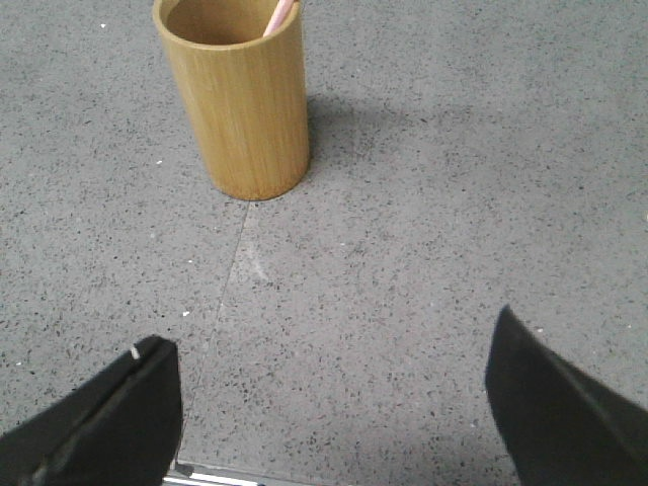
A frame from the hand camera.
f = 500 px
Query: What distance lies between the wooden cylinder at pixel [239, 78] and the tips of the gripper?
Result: 20.2 cm
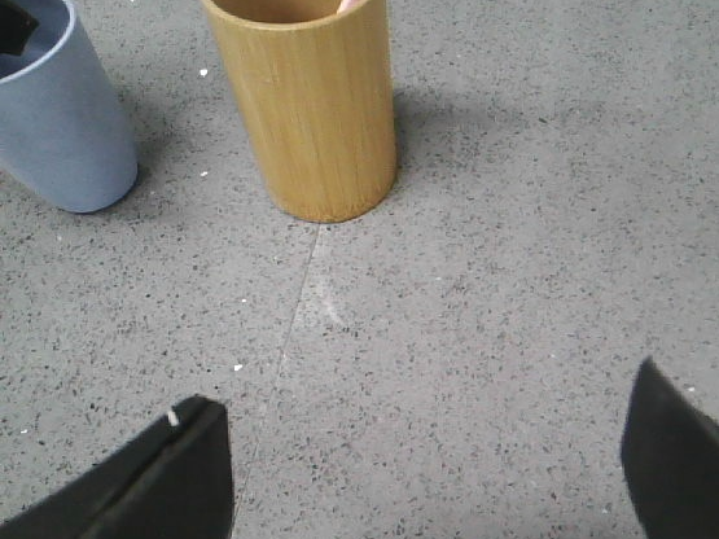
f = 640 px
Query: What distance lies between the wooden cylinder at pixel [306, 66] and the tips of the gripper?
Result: 20.2 cm
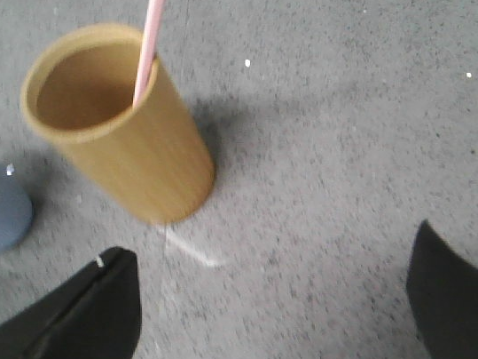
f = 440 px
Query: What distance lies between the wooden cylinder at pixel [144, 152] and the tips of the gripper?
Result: 16.5 cm
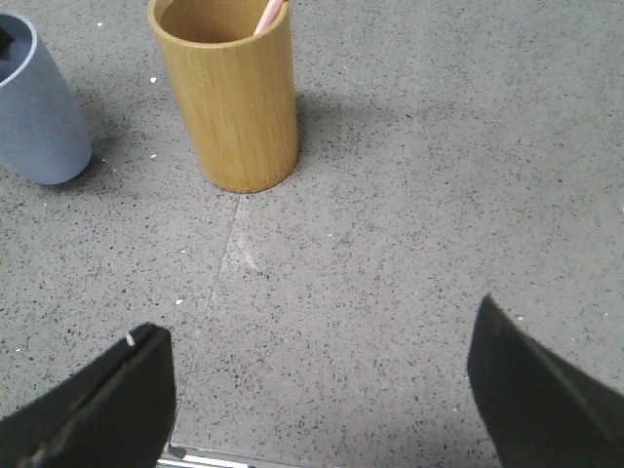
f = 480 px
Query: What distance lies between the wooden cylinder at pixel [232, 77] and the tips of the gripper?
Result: 20.3 cm
